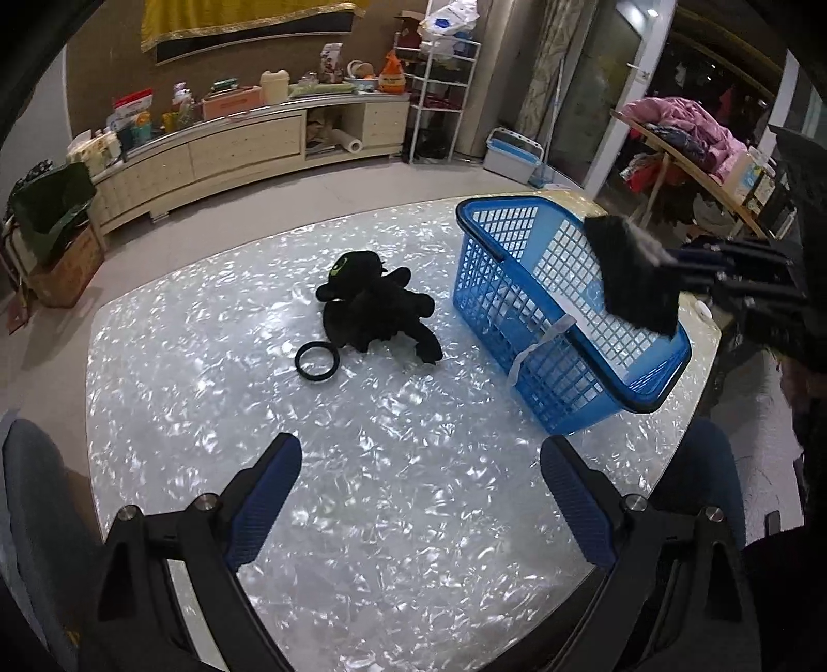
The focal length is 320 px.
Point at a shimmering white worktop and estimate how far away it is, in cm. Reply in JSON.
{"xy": [259, 393], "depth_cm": 28.3}
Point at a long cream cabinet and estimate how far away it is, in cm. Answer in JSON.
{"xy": [233, 150], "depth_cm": 103.3}
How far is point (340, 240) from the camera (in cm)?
43.6
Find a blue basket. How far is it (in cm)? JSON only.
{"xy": [517, 217], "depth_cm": 35.5}
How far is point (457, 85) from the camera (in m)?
1.30
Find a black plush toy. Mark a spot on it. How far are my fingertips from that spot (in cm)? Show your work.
Where the fingertips would meet: pixel (417, 429), depth ~ 13.1 cm
Black plush toy: pixel (372, 305), depth ~ 32.3 cm
Ahead = object depth - fingertip depth = 32.3 - 13.1 = 19.2 cm
Right of the fingertips ~ -4.6 cm
Down from the fingertips ~ -7.7 cm
Straight-line distance = sqrt(ahead**2 + right**2 + down**2) = sqrt(19.2**2 + (-4.6)**2 + (-7.7)**2) = 21.2 cm
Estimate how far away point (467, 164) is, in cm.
177.1
